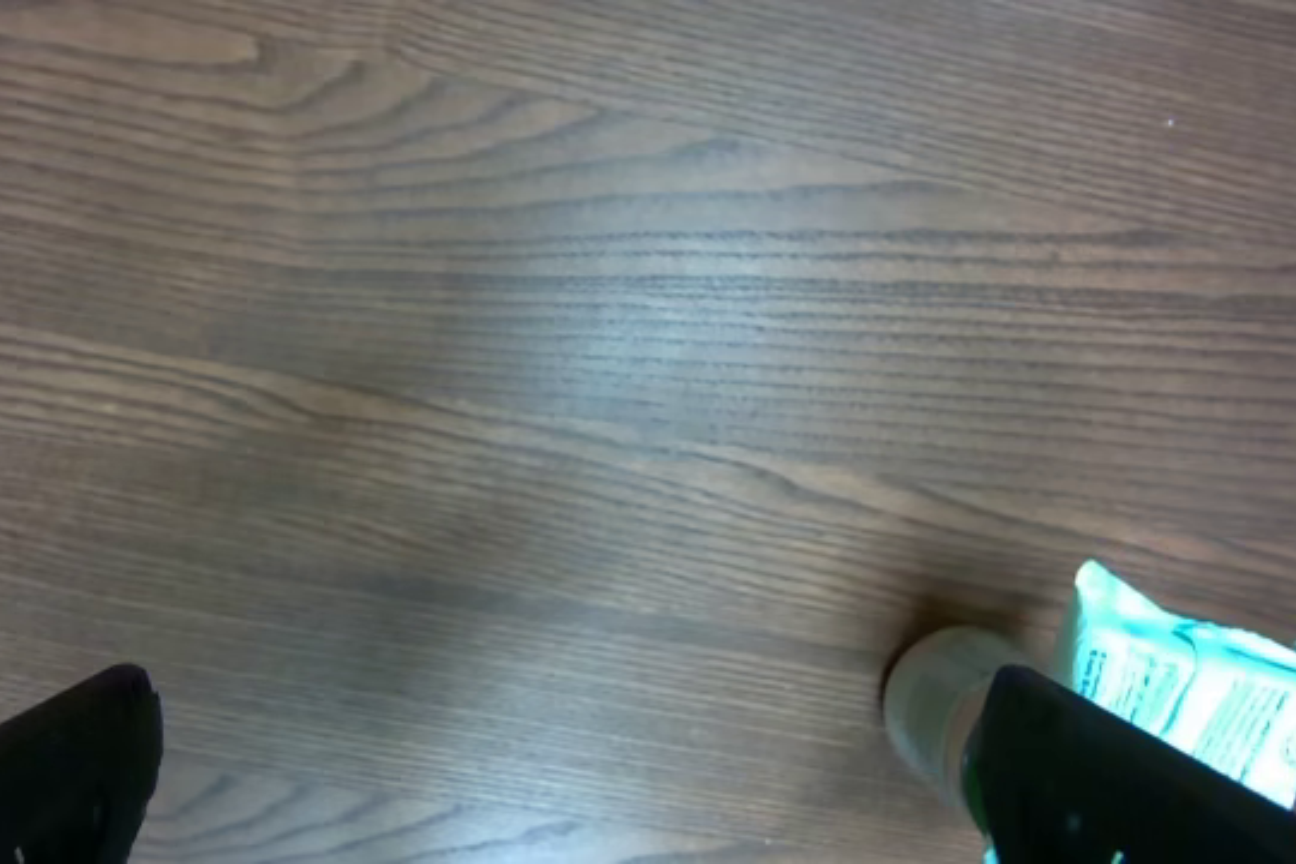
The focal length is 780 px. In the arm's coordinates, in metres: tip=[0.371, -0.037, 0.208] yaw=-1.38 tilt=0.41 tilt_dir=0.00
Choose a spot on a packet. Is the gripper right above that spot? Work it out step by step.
Packet: pixel (1196, 680)
Spot straight below the gripper: (508, 488)
Gap right in the picture ≈ 0.191 m
Gap up in the picture ≈ -0.040 m
Picture right, in the arm's axes = (cos(yaw), sin(yaw)) = (cos(-1.38), sin(-1.38)) = (0.190, -0.982)
Picture up, in the arm's axes = (-sin(yaw), cos(yaw)) = (0.982, 0.190)
Move = gap right × picture right + gap up × picture up = 0.191 × (0.190, -0.982) + (-0.040) × (0.982, 0.190) = (-0.003, -0.195) m
Goal = tip + move = (0.371, -0.037) + (-0.003, -0.195) = (0.368, -0.232) m
Distance to move = √((-0.003)² + (-0.195)²) = 0.195 m
Lined up (within 0.02 m)? 0.195 ≥ 0.02, so no
